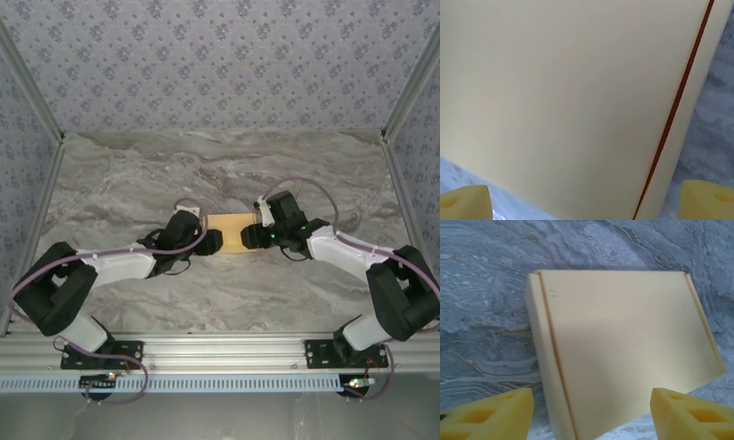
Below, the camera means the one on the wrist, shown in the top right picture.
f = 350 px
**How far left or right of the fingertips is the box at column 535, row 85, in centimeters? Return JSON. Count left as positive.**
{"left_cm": 1.7}

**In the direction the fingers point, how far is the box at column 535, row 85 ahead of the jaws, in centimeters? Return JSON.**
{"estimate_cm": 4.3}

